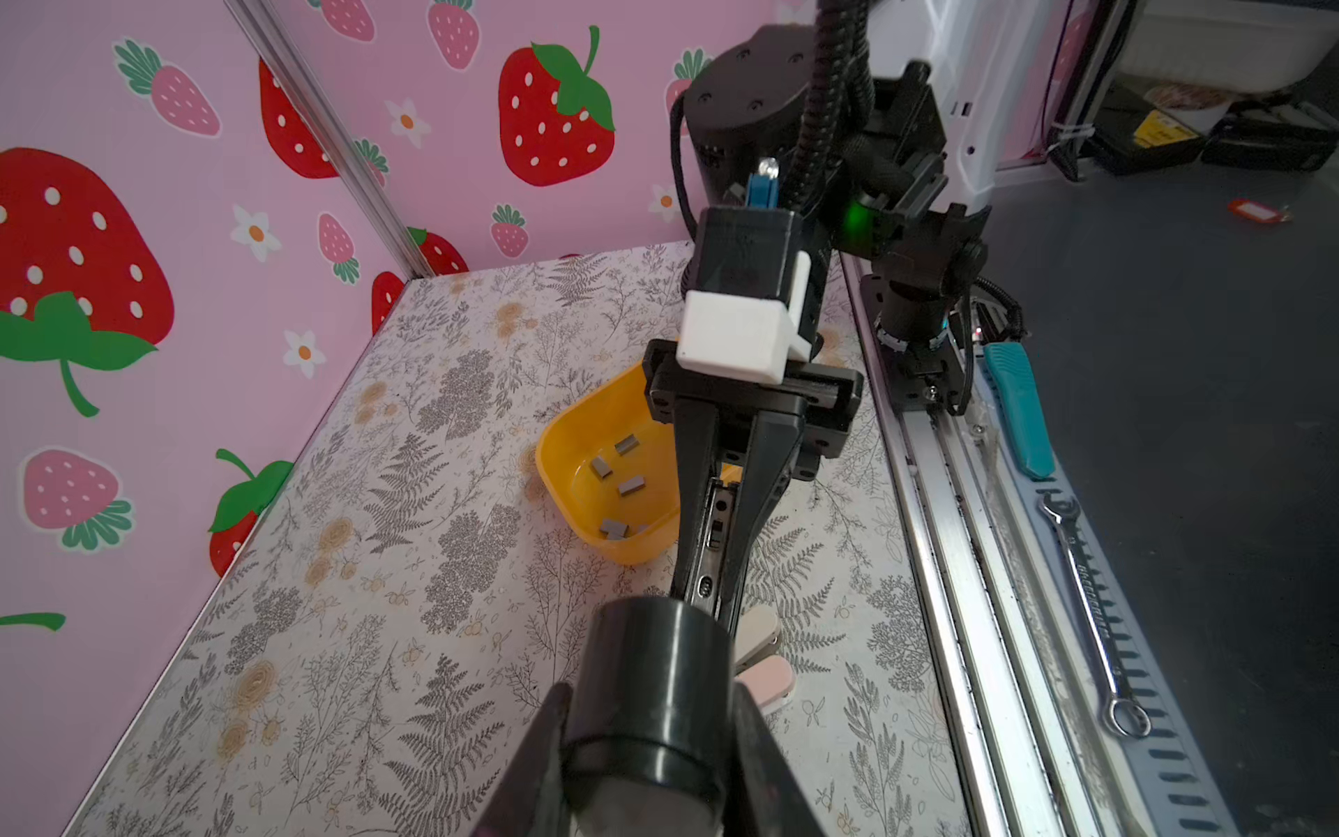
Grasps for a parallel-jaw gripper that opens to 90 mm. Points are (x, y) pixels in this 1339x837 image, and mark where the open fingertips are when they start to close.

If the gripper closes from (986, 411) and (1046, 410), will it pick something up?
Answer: Yes

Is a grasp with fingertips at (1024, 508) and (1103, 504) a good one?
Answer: No

